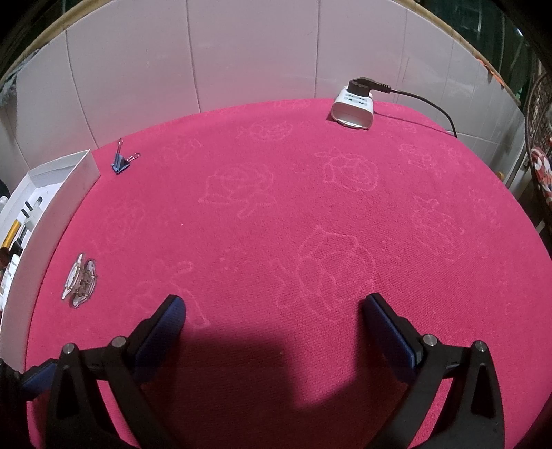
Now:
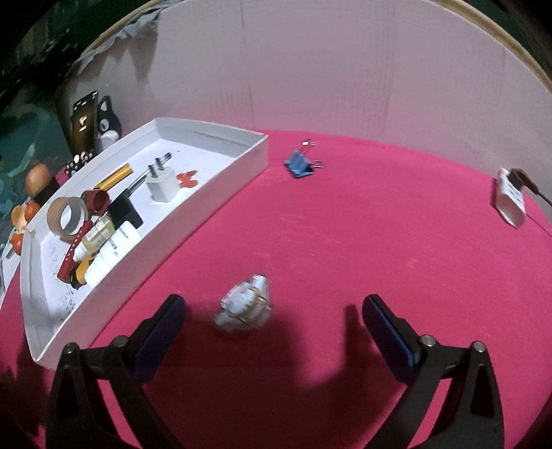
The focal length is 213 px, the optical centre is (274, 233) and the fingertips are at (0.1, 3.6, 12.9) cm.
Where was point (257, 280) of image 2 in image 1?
[79, 257]
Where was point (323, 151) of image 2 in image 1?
[141, 142]
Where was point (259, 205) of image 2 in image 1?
[92, 207]
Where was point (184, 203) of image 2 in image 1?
[39, 224]
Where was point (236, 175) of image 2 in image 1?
[72, 192]
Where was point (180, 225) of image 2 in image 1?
[42, 242]
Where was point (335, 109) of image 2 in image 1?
[151, 103]
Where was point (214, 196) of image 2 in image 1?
[60, 213]
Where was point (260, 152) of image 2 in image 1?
[89, 165]
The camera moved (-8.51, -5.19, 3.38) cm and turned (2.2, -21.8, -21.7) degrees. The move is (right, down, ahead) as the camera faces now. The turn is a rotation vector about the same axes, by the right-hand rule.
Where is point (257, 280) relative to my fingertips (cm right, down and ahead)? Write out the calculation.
Same point in image 1: (79, 257)
Lens distortion: too large to triangulate
Depth by eye ~ 12.5 cm
Right of the camera = (x - centre x) * depth / focal length = (257 - 274) * 12.5 / 213 = -1.0 cm
Down from the camera = (y - centre y) * depth / focal length = (280 - 233) * 12.5 / 213 = 2.8 cm
From the fingertips = (right, down, depth) - fingertips = (-1.0, 2.8, 12.5) - (0.1, 3.6, 12.9) = (-1.1, -0.8, -0.4) cm
Between the fingers? yes
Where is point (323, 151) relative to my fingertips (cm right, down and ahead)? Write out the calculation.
Same point in image 1: (141, 142)
Lens distortion: too large to triangulate
Depth by eye ~ 24.5 cm
Right of the camera ~ 6.0 cm
Down from the camera ~ -10.2 cm
From the fingertips = (right, down, depth) - fingertips = (6.0, -10.2, 24.5) - (0.1, 3.6, 12.9) = (5.9, -13.8, 11.6) cm
Between the fingers? no
